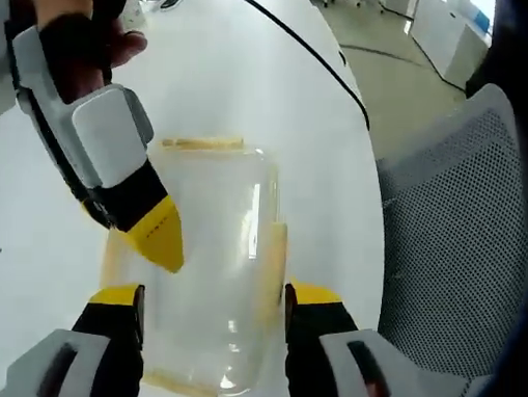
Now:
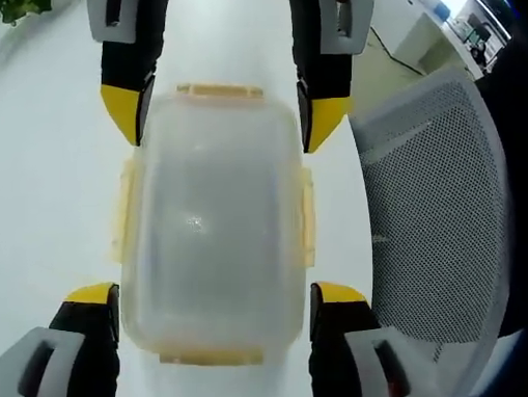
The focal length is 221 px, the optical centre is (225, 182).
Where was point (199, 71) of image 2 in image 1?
[220, 111]
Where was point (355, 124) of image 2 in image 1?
[382, 164]
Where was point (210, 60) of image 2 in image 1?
[232, 100]
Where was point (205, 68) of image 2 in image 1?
[227, 108]
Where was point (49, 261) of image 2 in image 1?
[71, 272]
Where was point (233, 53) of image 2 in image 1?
[257, 91]
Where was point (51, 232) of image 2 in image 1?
[76, 249]
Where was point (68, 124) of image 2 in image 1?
hidden
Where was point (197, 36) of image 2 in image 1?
[223, 73]
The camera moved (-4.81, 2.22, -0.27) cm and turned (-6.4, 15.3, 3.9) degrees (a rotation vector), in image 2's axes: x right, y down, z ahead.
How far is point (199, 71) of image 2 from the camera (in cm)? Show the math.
In image 1: (220, 111)
Lens distortion: too large to triangulate
Depth by eye ≈ 24.0 cm
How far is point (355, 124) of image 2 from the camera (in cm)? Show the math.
In image 1: (382, 164)
Lens distortion: too large to triangulate
Depth by eye ≈ 24.3 cm
